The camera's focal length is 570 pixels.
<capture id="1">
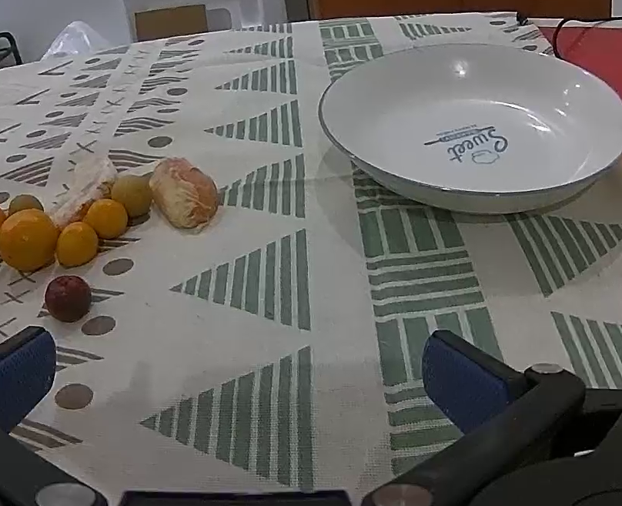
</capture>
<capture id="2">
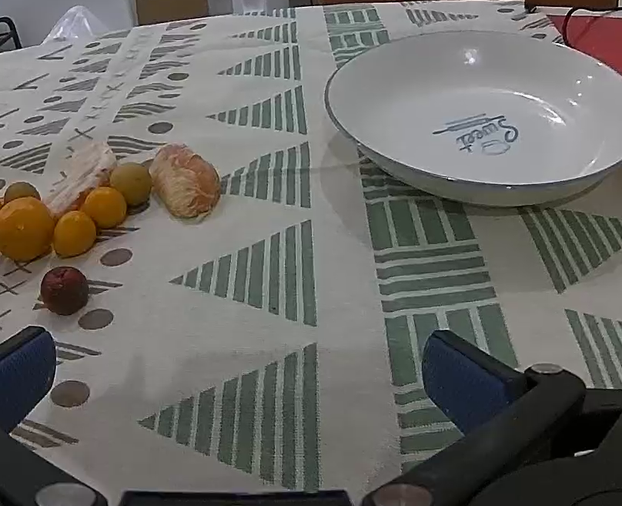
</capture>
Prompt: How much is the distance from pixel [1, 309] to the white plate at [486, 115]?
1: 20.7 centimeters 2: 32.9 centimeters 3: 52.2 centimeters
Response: 2

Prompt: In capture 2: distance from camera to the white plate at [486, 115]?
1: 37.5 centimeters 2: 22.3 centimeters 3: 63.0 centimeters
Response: 1

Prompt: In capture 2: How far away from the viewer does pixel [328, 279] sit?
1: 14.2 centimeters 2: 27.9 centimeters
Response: 2

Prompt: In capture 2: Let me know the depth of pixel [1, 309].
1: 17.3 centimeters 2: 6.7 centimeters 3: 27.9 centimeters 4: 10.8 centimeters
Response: 3

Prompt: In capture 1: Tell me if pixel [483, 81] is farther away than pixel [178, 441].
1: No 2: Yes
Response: 2

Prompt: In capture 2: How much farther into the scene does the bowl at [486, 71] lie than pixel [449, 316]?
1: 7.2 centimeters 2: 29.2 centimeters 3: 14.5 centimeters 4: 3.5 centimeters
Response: 3

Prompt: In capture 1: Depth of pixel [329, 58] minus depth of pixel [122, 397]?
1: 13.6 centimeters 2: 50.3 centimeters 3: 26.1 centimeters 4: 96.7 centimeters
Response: 3

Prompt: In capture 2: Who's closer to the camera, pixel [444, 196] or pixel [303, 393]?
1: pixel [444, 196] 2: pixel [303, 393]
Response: 2

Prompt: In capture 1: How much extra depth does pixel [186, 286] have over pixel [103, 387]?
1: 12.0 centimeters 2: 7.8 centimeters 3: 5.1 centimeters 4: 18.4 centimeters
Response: 3

